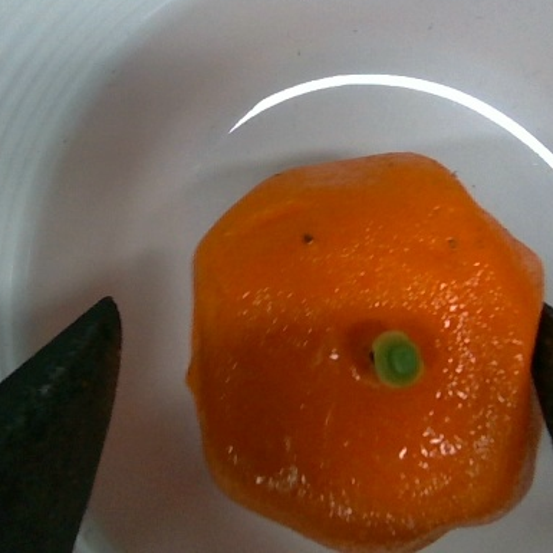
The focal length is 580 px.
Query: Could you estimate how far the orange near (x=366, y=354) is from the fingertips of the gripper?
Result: 0.015 meters
